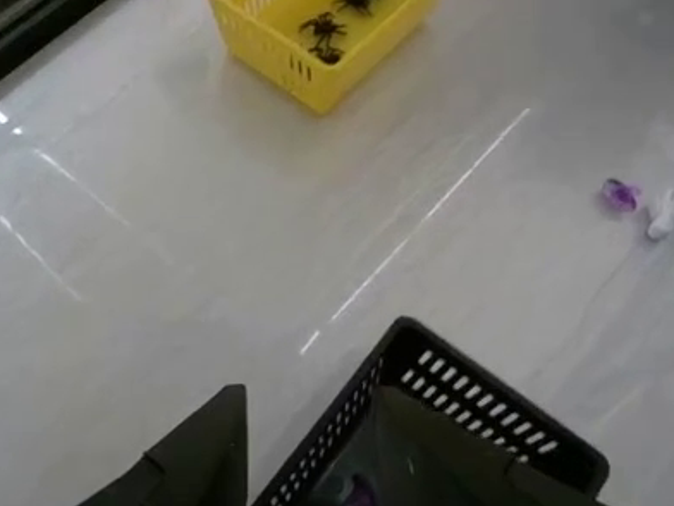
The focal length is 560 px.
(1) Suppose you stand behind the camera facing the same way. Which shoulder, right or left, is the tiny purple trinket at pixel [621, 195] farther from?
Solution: Left.
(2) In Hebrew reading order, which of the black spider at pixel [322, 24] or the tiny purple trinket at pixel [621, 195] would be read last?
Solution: The black spider.
